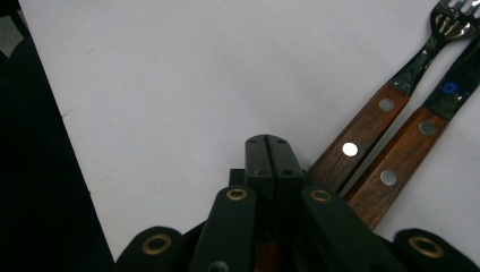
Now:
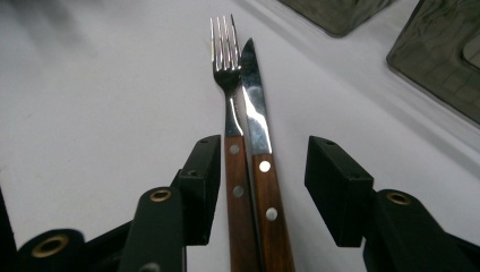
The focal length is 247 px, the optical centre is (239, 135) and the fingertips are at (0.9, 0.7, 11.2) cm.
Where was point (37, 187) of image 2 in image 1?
[112, 138]
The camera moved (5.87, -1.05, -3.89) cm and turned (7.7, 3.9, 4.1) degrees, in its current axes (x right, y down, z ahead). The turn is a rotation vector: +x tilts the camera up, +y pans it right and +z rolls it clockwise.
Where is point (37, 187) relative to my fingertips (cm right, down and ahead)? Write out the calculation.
In image 1: (112, 138)
Lens distortion: small
Corrected for the turn = (112, 138) rotated by (-7.7, -3.9, -4.1) degrees = (90, 182)
Shift in x = 90 - 37 = 53 px
Pixels from centre = 90 - 239 = -149 px
Depth = (focal length * move right - pixels from centre * move ahead) / shift = (247 * 5.87 - (-149) * (-3.89)) / 53 = (1449.89 - 579.61) / 53 = 870.28 / 53 = 16.4 cm
Right of the camera ~ -13.6 cm
Down from the camera ~ 3.5 cm
Offset = (right, down, depth) - fingertips = (-13.6, 3.5, 16.4) - (0.9, 0.7, 11.2) = (-14.5, 2.8, 5.2) cm
Between the fingers? no
